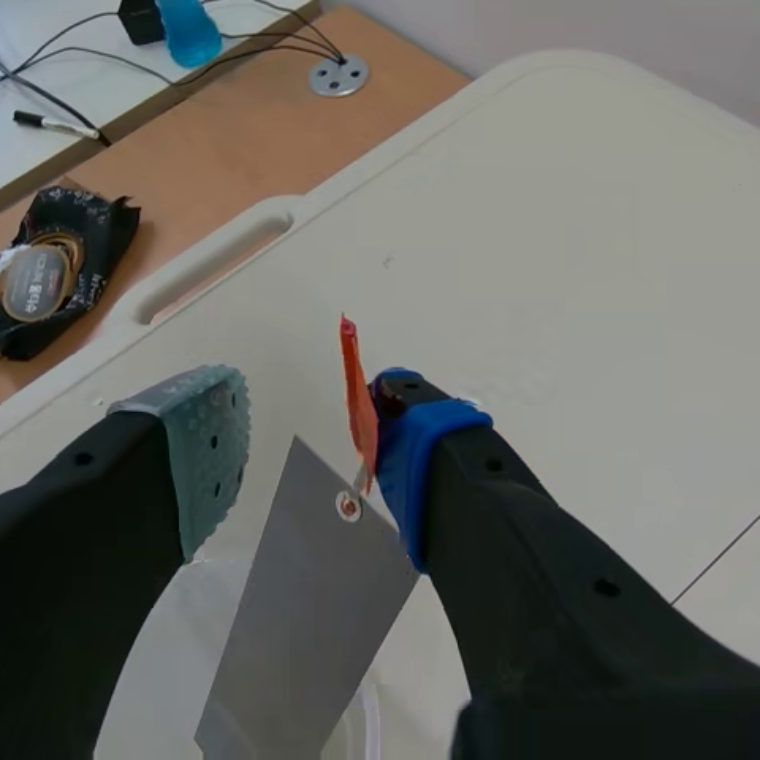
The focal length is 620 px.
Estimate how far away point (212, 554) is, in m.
0.266
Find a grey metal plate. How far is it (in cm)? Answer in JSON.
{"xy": [330, 585], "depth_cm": 15.2}
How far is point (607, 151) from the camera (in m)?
0.341
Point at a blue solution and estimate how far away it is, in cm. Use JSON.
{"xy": [192, 38], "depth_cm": 77.5}
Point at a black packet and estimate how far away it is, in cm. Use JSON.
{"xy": [100, 225], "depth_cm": 63.8}
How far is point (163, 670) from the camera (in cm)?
24.6
